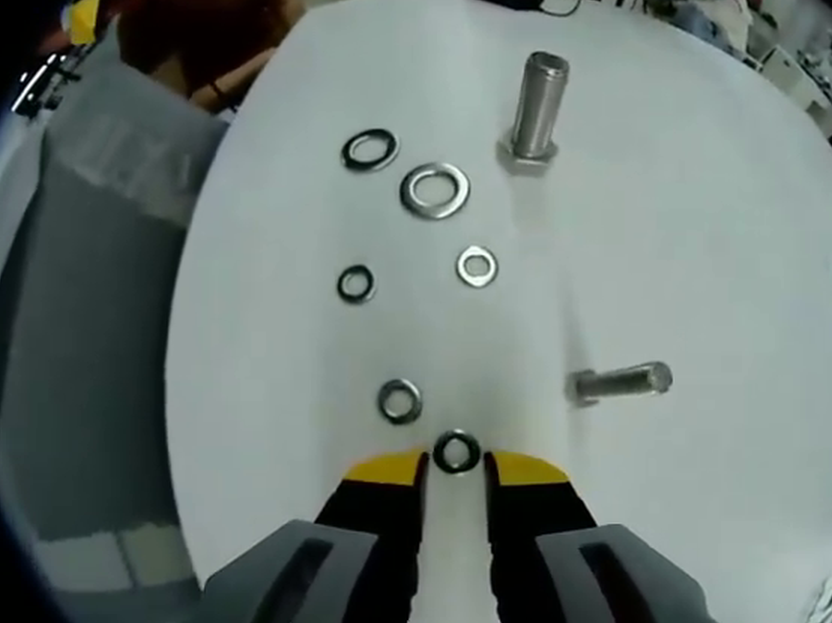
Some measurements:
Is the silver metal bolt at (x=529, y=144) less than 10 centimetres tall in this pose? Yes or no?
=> Yes.
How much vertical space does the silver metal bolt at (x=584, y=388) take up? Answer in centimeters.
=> Approximately 6.1 centimetres.
